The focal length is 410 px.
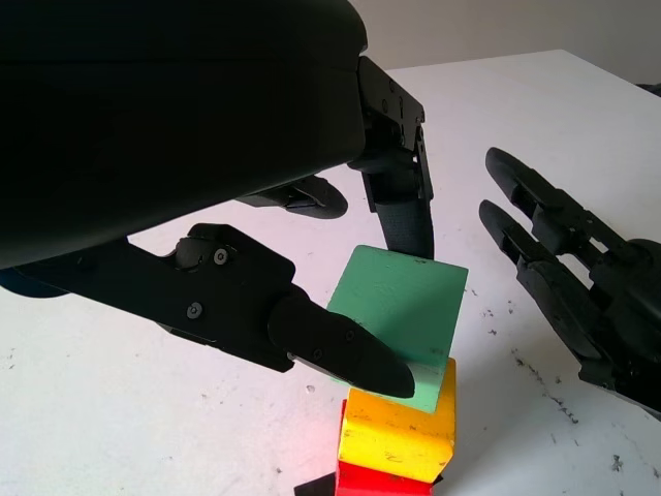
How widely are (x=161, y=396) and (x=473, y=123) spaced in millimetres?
541

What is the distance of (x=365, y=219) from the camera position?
0.44 meters

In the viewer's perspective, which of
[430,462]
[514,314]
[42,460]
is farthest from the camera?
[514,314]

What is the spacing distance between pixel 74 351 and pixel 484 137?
1.794ft

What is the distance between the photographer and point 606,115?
643 mm

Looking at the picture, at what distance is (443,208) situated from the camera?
1.504ft

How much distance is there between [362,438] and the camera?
0.18m

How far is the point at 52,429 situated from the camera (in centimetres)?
27.3

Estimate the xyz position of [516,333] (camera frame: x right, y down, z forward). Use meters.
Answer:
(0.158, 0.075, 0.341)

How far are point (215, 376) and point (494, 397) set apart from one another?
0.21 metres

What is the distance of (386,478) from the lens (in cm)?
20.5

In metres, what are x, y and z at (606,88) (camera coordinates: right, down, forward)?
(0.496, -0.280, 0.719)

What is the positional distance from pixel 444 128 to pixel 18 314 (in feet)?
1.79

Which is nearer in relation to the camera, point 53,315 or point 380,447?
point 380,447

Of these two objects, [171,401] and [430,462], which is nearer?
[430,462]

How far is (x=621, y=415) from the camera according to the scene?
11.56 inches

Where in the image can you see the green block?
(407, 314)

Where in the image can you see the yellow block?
(401, 433)

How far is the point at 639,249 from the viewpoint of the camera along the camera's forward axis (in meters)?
0.21
